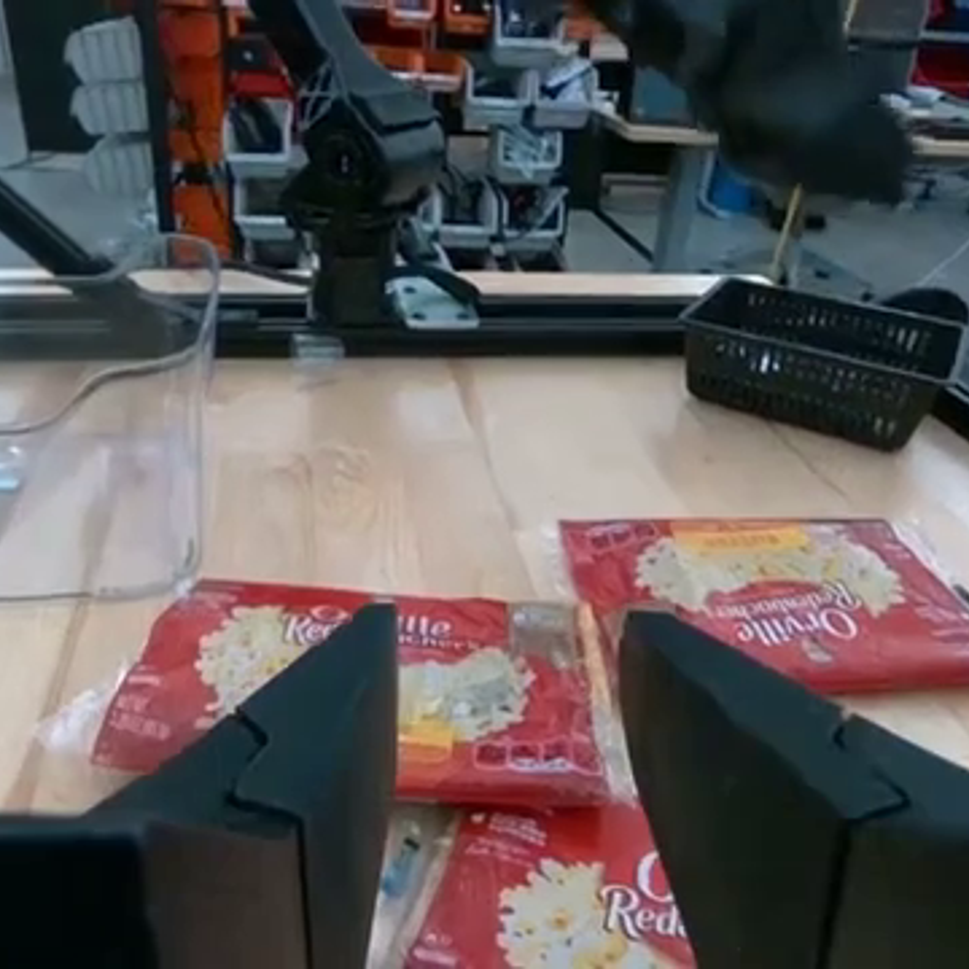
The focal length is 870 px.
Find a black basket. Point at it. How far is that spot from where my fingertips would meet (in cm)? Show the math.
Where the fingertips would meet: pixel (506, 637), depth ≈ 10.9 cm
Black basket: pixel (827, 364), depth ≈ 49.7 cm
Forward = object depth − fingertip depth = 49.7 − 10.9 = 38.8 cm
Right of the fingertips ≈ 22.3 cm
Down from the fingertips ≈ -9.1 cm
Distance = √(forward² + right² + down²) = √(38.8² + 22.3² + (-9.1)²) = 45.7 cm
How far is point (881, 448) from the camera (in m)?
0.507
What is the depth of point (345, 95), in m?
0.507
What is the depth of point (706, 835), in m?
0.080
